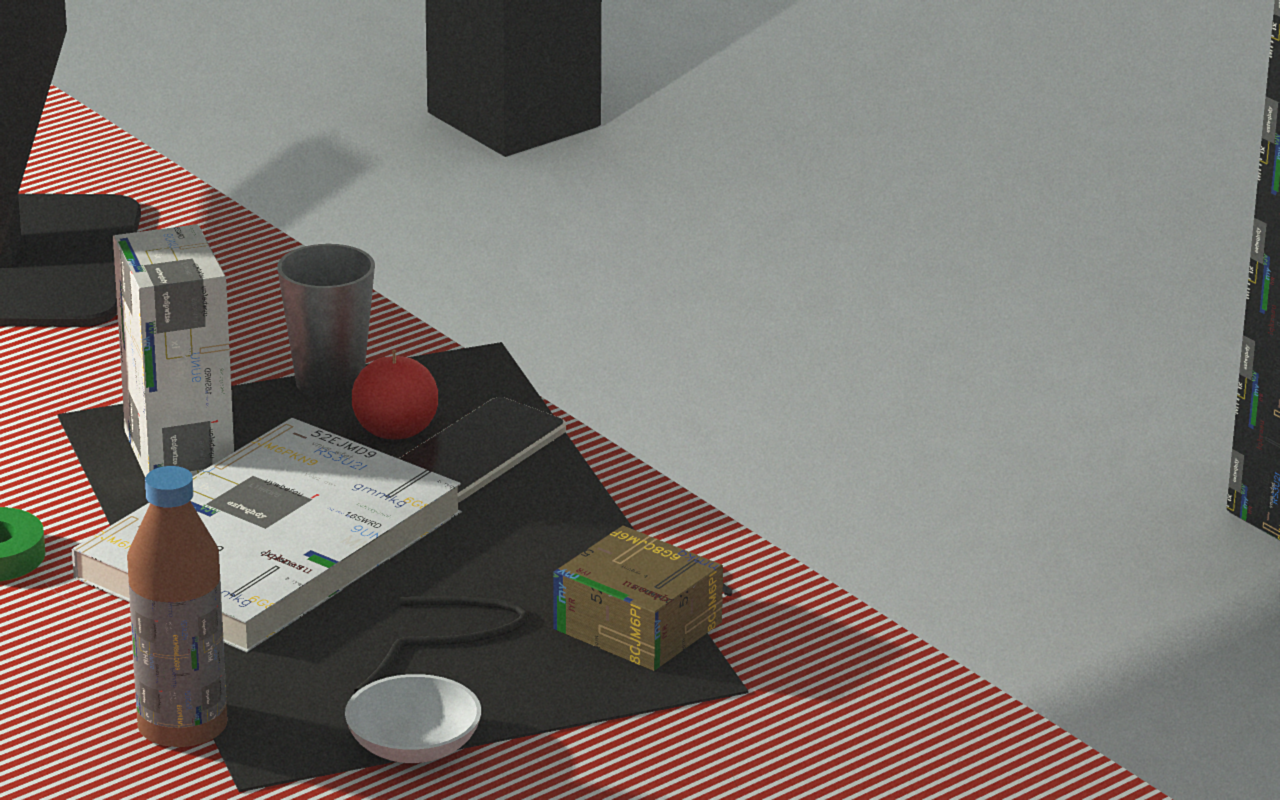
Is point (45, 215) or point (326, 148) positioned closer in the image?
point (45, 215)

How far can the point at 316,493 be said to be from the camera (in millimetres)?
2802

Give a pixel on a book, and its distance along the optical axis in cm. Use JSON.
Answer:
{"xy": [290, 525], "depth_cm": 276.3}

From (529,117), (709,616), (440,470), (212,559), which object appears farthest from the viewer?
(529,117)

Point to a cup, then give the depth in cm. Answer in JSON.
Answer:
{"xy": [327, 315], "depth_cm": 293.1}

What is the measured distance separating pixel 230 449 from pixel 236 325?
241 millimetres

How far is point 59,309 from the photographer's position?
10.104 feet

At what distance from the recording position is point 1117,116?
5570mm

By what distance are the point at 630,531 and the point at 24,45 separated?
73.9 centimetres

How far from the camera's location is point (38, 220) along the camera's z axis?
3.22m

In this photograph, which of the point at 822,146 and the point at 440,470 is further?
the point at 822,146

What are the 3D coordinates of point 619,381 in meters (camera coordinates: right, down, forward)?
(-0.025, -0.023, 4.873)

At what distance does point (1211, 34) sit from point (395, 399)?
124.47 inches

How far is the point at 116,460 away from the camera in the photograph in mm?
2889

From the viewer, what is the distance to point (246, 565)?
271.5cm

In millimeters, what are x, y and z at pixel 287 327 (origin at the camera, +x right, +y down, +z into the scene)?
(-265, -55, 2964)

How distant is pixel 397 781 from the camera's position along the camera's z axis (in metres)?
2.54

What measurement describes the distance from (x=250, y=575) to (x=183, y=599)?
0.20m

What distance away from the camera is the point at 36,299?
10.152ft
